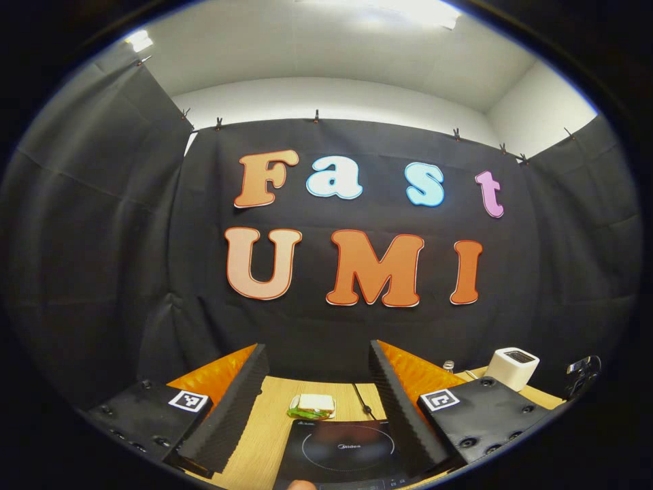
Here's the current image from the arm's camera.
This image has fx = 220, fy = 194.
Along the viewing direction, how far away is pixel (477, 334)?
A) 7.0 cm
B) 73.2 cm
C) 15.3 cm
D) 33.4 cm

B

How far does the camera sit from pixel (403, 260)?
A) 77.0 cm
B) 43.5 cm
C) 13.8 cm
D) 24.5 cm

A

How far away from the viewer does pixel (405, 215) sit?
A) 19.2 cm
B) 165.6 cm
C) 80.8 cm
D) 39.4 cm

C

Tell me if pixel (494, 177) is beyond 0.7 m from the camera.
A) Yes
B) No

A

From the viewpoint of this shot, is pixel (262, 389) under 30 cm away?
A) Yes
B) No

B

